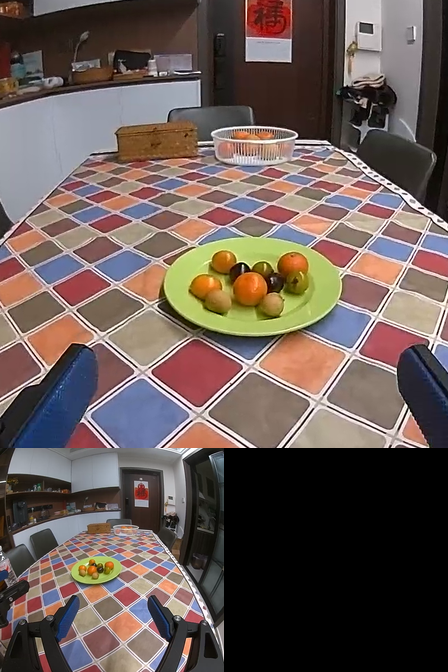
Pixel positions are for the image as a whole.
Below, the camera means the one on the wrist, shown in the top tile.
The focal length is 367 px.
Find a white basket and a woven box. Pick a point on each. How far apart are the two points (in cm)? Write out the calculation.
White basket: at (253, 145), depth ≈ 100.1 cm
Woven box: at (157, 142), depth ≈ 107.4 cm
Gap in the image plane ≈ 29.7 cm
Depth gap = 107.4 − 100.1 = 7.3 cm
Distance = √(gap in the image plane² + depth gap²) = √(29.7² + 7.3²) = 30.6 cm
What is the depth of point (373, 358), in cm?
35.1
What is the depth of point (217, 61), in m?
2.334
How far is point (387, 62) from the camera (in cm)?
215.6
